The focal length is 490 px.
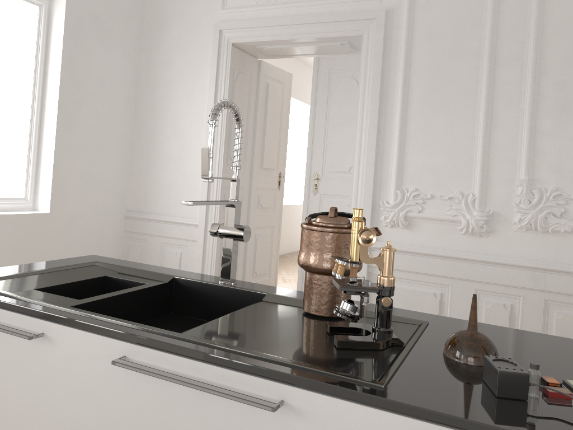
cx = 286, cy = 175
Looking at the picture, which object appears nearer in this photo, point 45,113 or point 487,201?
point 487,201

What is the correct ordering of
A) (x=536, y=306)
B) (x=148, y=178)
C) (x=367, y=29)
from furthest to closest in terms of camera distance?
(x=148, y=178) → (x=367, y=29) → (x=536, y=306)

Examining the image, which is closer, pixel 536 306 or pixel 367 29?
pixel 536 306

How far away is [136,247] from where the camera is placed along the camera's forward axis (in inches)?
187

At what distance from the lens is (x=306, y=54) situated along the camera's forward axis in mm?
4660

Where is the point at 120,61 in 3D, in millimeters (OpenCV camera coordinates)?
(-1552, -1062, 4628)

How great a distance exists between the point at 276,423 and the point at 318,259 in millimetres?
449

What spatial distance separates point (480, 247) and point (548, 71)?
1279 millimetres

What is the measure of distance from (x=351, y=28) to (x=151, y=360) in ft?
11.2

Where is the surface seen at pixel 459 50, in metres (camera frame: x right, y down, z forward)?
(1.25, -0.91, 3.59)

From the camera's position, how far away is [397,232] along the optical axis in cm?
373

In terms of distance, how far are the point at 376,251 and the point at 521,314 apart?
106 centimetres

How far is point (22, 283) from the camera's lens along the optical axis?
55.4 inches

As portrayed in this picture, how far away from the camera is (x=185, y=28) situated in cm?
463

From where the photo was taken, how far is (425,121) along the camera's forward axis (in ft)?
12.0

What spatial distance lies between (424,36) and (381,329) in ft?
10.0

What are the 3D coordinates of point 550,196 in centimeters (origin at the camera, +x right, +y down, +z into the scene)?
(176, 14, 329)

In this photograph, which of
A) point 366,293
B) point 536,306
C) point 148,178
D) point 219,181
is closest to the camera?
point 366,293

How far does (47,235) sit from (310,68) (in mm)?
5790

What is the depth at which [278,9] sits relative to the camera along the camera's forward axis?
4210mm

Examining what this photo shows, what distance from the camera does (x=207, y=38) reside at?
4.52 m

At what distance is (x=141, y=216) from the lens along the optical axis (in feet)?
15.4

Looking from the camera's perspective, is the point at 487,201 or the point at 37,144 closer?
the point at 487,201
